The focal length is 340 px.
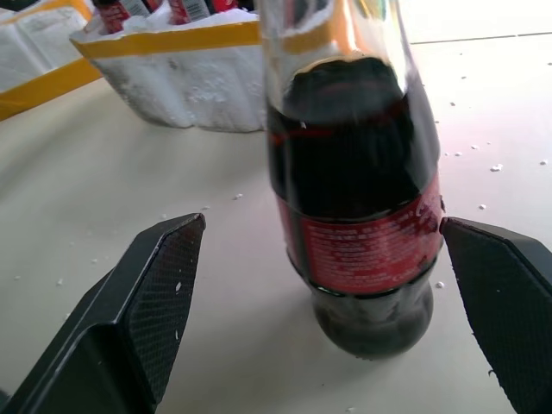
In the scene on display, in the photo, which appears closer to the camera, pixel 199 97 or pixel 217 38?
pixel 217 38

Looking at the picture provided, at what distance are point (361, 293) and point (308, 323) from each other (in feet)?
0.225

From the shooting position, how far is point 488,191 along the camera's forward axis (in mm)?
193

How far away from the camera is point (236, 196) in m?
0.252

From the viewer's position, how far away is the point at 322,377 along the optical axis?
0.154m

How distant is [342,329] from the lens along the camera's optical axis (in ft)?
0.510

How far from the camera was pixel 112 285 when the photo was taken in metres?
0.063

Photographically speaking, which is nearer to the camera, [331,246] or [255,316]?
[331,246]

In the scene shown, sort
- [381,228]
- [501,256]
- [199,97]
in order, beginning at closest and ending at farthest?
[501,256]
[381,228]
[199,97]

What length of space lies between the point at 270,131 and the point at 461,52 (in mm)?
275

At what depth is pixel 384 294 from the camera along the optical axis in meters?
0.112

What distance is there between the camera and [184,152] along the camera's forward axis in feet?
1.026

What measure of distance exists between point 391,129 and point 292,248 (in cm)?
5.1

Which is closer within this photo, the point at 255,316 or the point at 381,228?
the point at 381,228

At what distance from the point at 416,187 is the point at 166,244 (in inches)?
2.57

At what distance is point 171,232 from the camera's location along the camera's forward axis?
0.260 feet

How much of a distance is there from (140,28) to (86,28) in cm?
8.8

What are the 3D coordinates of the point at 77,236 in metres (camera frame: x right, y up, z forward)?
(-0.160, -0.025, 0.276)

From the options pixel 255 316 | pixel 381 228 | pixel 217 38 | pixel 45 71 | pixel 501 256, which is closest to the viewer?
pixel 501 256

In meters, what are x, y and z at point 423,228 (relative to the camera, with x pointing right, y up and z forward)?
(0.044, -0.007, 0.098)

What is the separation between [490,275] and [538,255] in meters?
0.012

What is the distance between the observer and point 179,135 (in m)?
0.334

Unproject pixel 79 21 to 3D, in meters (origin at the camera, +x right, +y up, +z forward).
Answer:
(-0.288, 0.276, 0.502)
